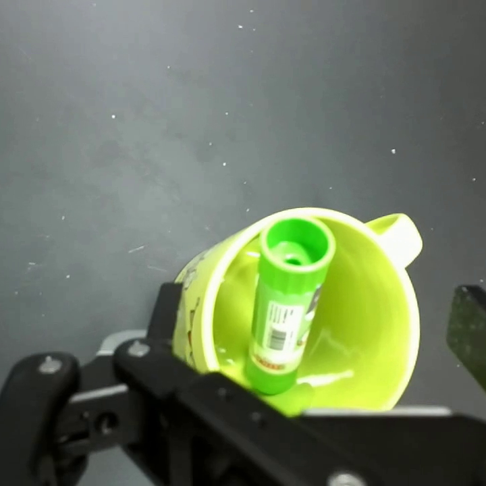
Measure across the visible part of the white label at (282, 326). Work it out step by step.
Physical size ≈ 1.3 cm
Edges: (266, 325), (299, 329)
Size in pixels = √((299 − 266)² + (329 − 325)²) = 33 px
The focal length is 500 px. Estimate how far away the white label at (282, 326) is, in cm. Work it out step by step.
Depth = focal length × physical size / size in pixels = 500 × 1.3 / 33 = 19.7 cm
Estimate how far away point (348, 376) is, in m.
0.215
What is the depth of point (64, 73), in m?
0.262
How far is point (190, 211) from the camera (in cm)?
27.2
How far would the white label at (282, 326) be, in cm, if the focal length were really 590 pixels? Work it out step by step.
Depth = focal length × physical size / size in pixels = 590 × 1.3 / 33 = 23.2 cm
